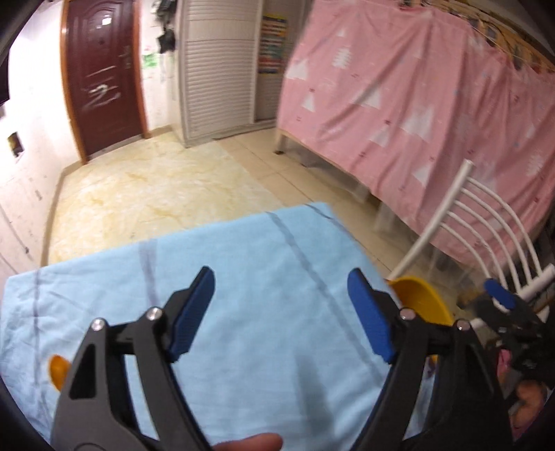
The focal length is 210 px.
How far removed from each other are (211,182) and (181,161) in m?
0.458

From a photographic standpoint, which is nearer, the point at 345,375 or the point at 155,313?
the point at 155,313

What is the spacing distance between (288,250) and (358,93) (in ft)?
4.221

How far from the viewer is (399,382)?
4.0 centimetres

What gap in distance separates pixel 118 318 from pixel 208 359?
101mm

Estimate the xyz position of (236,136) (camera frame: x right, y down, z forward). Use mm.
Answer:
(-458, -861, 2069)

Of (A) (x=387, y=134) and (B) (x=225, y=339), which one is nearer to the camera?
(B) (x=225, y=339)

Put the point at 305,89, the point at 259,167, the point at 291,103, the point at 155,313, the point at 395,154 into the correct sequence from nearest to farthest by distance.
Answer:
the point at 155,313
the point at 395,154
the point at 305,89
the point at 291,103
the point at 259,167

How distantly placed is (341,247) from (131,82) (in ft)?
8.077

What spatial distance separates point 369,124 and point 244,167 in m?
1.007

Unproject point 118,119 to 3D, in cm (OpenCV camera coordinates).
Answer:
(-173.1, -107.1, 160.7)

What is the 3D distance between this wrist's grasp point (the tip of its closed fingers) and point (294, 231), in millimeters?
130

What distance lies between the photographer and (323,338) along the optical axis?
6.76 inches

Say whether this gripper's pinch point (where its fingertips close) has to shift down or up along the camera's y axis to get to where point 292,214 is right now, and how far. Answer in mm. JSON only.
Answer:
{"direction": "up", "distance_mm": 41}

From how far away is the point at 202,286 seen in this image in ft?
0.308

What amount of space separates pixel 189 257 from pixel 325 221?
0.172m

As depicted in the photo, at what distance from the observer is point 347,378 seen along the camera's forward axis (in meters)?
0.142

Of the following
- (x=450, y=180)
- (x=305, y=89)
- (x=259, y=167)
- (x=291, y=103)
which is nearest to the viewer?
(x=450, y=180)

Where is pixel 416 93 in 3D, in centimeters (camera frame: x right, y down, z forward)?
(76.5, -70.9, 86.5)

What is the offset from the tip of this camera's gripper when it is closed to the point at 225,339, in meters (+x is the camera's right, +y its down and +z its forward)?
(-0.048, 0.070, 0.031)

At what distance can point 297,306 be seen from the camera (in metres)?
0.192

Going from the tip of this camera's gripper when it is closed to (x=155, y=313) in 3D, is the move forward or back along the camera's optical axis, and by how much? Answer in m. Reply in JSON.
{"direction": "back", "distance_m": 0.063}

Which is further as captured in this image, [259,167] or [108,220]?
[259,167]

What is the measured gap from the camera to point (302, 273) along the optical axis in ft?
0.718

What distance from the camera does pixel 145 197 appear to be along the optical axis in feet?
4.334

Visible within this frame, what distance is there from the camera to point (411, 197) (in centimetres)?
104.5

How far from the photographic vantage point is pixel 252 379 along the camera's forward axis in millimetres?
139
